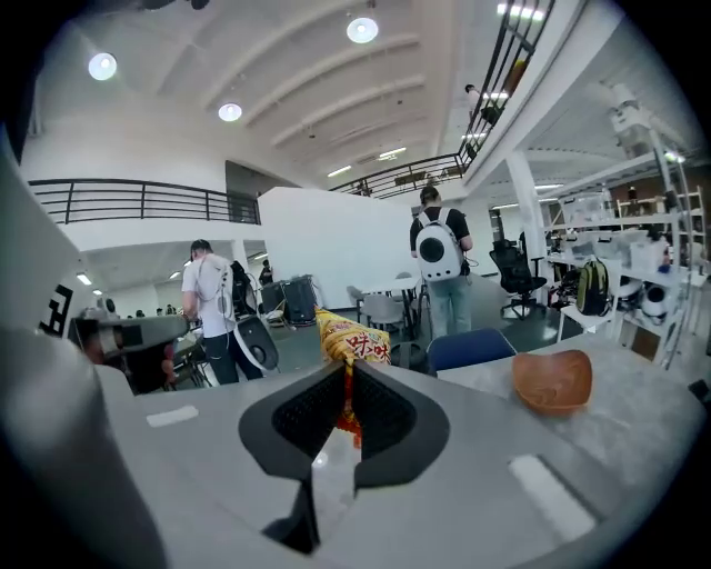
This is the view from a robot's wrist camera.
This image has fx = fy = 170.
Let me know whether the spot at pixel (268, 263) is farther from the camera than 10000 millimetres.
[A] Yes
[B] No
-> B
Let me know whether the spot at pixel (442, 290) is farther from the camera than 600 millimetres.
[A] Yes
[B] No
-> A
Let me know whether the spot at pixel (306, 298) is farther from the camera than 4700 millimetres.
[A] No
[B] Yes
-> A
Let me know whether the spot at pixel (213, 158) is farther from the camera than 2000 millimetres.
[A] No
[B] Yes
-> B
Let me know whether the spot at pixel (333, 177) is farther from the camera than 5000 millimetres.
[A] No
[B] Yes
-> B
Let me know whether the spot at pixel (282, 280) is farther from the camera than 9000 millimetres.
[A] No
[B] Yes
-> A
